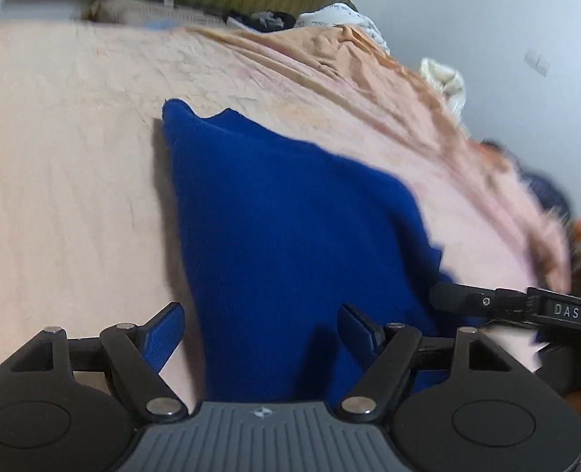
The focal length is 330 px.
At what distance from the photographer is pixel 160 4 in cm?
95.6

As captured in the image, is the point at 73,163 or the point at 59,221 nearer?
the point at 59,221

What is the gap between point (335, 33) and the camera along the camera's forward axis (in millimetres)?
757

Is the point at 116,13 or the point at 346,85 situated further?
the point at 116,13

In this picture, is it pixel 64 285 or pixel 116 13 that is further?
pixel 116 13

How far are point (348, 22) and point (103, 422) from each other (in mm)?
1001

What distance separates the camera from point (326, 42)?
2.437ft

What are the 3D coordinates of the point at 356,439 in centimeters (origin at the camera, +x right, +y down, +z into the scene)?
(1.3, 3.8, 5.2)

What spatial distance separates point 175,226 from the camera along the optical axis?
0.697 ft

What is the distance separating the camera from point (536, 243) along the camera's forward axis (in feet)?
1.702

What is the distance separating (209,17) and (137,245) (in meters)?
1.278

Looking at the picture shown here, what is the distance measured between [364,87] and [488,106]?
1543mm

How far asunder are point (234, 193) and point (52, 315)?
12.5 cm

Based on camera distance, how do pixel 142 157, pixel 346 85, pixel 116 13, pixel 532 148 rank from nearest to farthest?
1. pixel 142 157
2. pixel 346 85
3. pixel 116 13
4. pixel 532 148

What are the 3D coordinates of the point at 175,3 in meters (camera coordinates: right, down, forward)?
(-0.494, -1.041, 1.151)

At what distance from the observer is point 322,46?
0.737 meters

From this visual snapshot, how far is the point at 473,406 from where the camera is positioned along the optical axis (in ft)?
0.186

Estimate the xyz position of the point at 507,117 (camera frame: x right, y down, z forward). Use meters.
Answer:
(1.355, -0.717, 1.627)

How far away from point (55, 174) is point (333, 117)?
424 millimetres

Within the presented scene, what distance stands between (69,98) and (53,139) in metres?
0.083

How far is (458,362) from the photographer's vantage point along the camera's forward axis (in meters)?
0.075

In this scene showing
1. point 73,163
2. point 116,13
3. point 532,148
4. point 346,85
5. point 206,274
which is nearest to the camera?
point 206,274

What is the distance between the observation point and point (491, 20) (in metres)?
1.510
